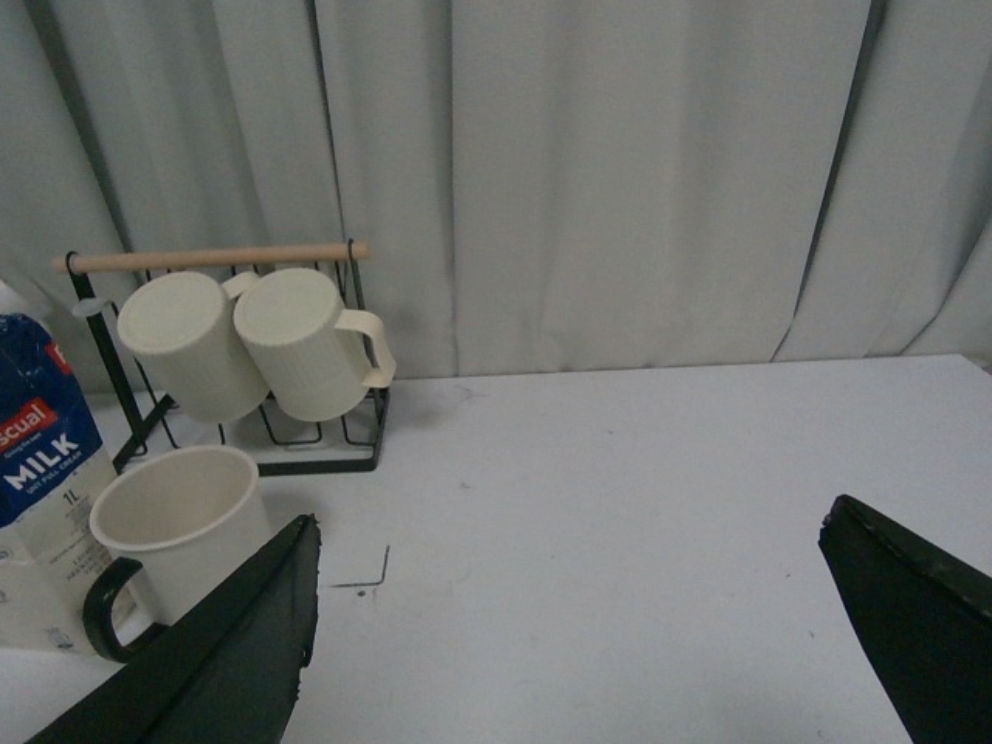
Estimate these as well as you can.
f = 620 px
[INFO] end effector lateral offset to the small white glossy mug at x=183, y=515: Left: 223 mm
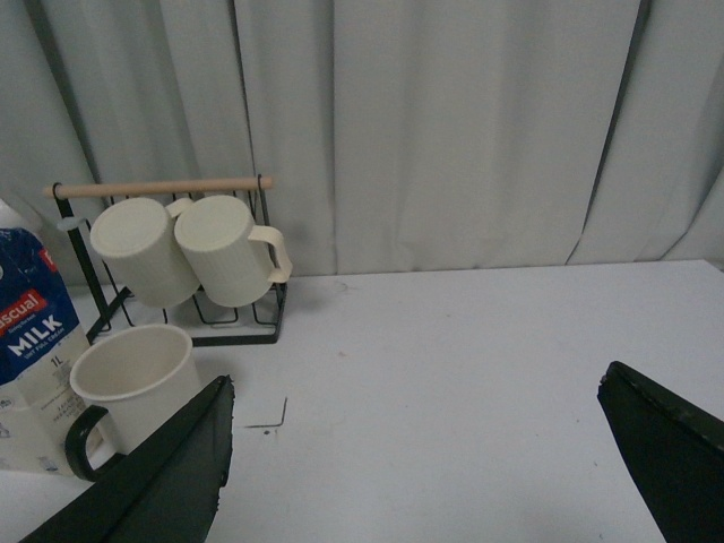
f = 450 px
[INFO] end effector lateral offset to the cup at x=131, y=234: Left: 228 mm
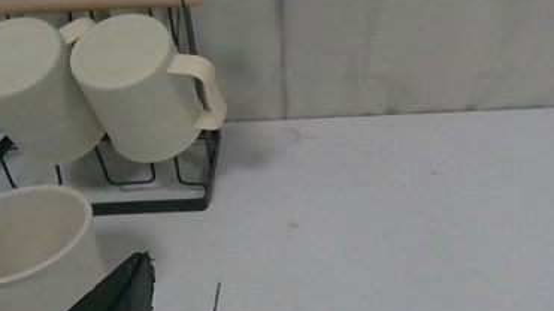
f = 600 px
[INFO] end effector lateral offset to the small white glossy mug at x=12, y=69: Left: 230 mm
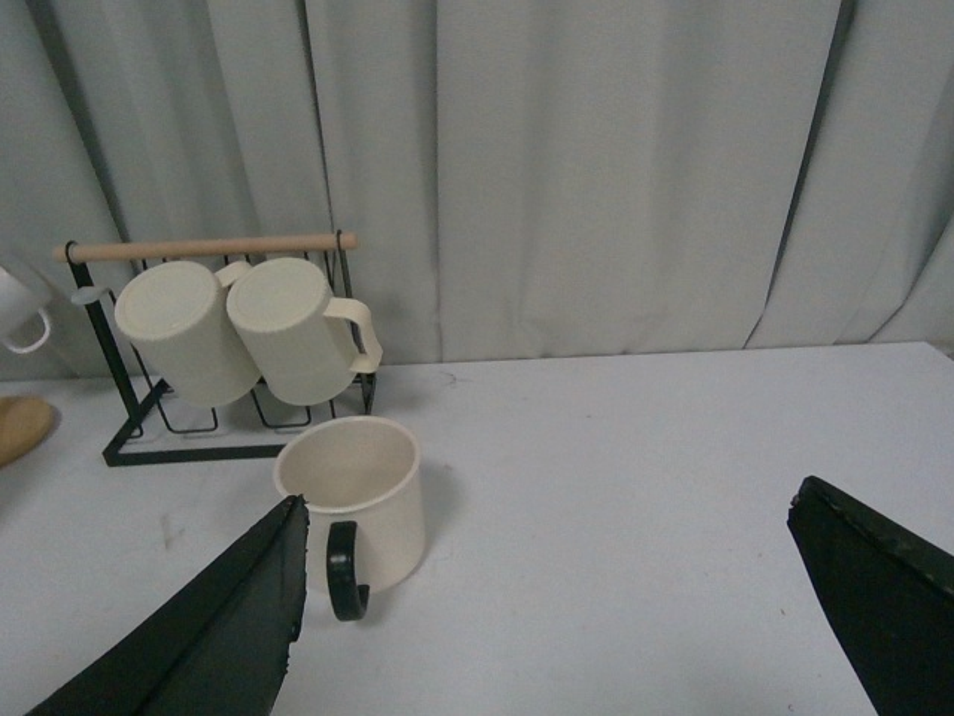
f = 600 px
[INFO] end effector lateral offset to the cup at x=352, y=469: Left: 101 mm
